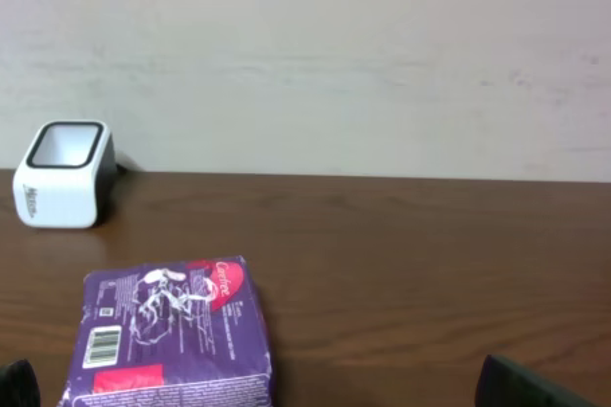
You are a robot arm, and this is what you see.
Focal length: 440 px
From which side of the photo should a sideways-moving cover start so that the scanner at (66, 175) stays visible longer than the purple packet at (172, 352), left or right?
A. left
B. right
B. right
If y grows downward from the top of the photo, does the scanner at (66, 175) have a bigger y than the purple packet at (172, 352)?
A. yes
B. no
B. no
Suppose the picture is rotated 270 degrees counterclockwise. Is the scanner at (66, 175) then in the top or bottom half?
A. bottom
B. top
B. top
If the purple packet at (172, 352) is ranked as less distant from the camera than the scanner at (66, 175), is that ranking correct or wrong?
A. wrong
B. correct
B. correct
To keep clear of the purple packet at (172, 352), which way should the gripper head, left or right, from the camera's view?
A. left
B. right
B. right
